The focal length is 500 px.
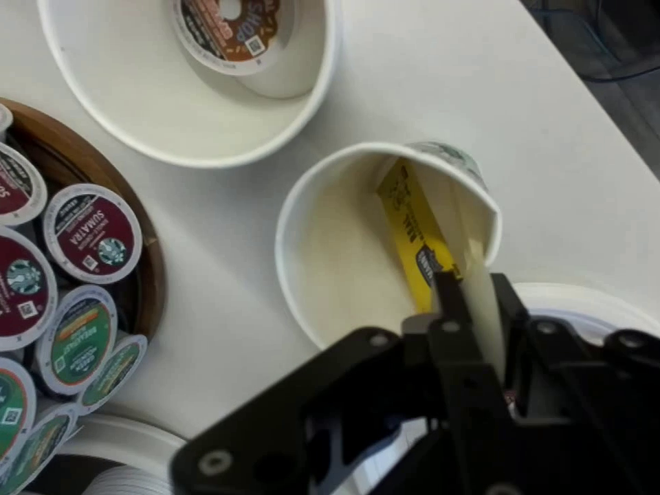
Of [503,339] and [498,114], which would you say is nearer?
[503,339]

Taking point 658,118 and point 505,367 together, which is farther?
point 658,118

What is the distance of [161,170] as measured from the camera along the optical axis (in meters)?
0.301

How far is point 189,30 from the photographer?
205 mm

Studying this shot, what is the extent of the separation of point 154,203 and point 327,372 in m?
0.232

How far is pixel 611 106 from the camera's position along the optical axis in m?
1.009

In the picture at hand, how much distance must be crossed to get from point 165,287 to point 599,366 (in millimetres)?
276

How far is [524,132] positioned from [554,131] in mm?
16

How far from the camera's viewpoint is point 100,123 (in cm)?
16.0

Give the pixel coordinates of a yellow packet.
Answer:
(418, 241)

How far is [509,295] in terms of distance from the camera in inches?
5.68

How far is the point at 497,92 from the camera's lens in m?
0.257

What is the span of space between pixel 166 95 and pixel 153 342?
200 mm

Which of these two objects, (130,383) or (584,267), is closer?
(584,267)

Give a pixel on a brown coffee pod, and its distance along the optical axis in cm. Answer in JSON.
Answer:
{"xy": [232, 31], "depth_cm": 20.0}

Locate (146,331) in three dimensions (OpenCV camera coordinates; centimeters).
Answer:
(-11.1, 5.1, 31.9)

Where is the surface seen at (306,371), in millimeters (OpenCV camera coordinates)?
(-5, 27, 109)

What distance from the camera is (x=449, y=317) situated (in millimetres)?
133

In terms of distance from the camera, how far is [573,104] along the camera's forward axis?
9.95 inches
